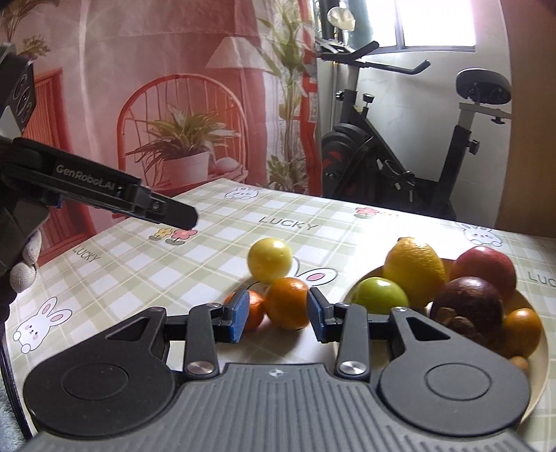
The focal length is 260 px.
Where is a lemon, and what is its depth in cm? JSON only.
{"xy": [415, 269], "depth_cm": 18.4}
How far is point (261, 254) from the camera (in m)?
0.249
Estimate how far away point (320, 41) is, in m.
0.974
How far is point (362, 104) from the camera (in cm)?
105.8
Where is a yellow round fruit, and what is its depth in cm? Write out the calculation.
Location: (269, 259)
Opposite edges: (248, 269), (290, 249)
Size in the image = √((290 - 248)² + (269 - 249)²) = 47 px
Actual size ≈ 4.6 cm
Depth = focal length × actual size / size in the image = 260 × 4.6 / 47 = 25.4 cm
